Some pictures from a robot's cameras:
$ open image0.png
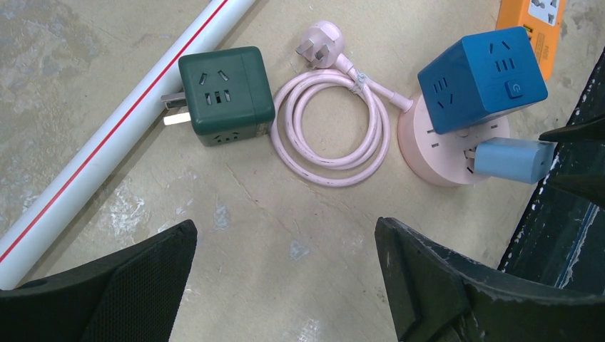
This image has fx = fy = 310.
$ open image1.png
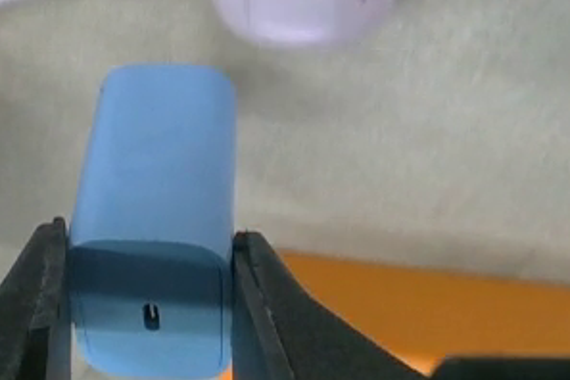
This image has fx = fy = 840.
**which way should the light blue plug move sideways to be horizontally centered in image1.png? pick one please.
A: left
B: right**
B

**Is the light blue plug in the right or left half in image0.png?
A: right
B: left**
A

